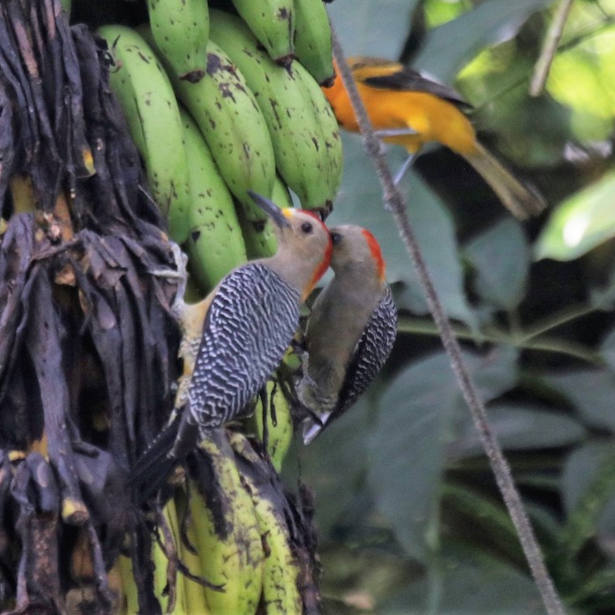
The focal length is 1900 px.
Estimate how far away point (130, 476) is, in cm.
102.9
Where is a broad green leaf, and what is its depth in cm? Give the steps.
Position in the image: (386, 233)
Edge pixels: (345, 136), (472, 324)
Span in the image = sqrt((472 - 345)**2 + (324 - 136)**2) = 227 px
Real span ~ 18.2 cm
Depth = focal length * real span / span in the image = 1900 * 18.2 / 227 = 152.3 cm
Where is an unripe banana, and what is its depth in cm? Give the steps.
Position in the image: (151, 124)
Edge pixels: (122, 27), (186, 237)
Span in the image = sqrt((186 - 122)**2 + (237 - 27)**2) = 220 px
Real span ~ 13.0 cm
Depth = focal length * real span / span in the image = 1900 * 13.0 / 220 = 112.3 cm
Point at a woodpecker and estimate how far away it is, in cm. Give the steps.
Position in the image: (238, 337)
Edge pixels: (139, 497), (312, 213)
Span in the image = sqrt((312 - 139)**2 + (497 - 213)**2) = 333 px
Real span ~ 22.9 cm
Depth = focal length * real span / span in the image = 1900 * 22.9 / 333 = 130.7 cm
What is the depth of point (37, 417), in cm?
104.0
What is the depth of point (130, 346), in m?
1.04
